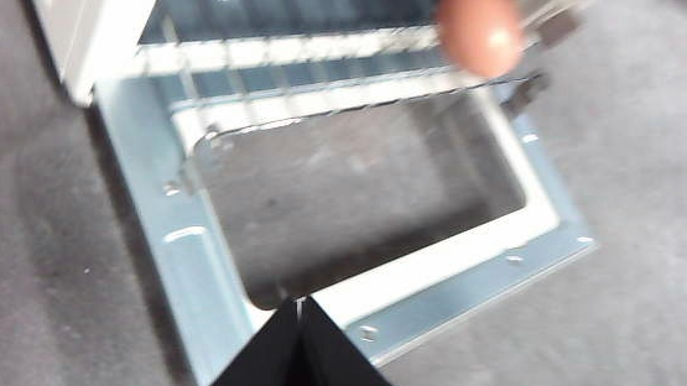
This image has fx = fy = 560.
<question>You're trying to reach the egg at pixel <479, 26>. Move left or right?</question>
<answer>right</answer>
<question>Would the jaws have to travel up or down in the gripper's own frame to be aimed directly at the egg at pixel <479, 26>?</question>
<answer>up</answer>
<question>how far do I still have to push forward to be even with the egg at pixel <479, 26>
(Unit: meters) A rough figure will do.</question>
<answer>0.23 m</answer>
